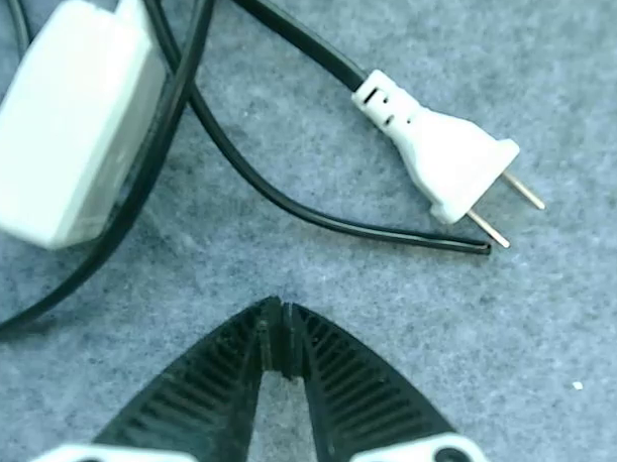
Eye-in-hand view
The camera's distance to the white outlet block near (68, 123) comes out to 0.099 m.
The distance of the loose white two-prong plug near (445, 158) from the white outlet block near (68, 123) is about 0.089 m.
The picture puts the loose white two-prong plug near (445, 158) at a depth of 0.117 m.
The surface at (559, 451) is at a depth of 0.129 m.
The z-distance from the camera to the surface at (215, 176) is 0.132 m.
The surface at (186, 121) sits 0.132 m from the camera.
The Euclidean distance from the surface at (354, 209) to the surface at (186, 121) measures 0.054 m.
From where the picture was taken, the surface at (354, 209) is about 0.131 m away.
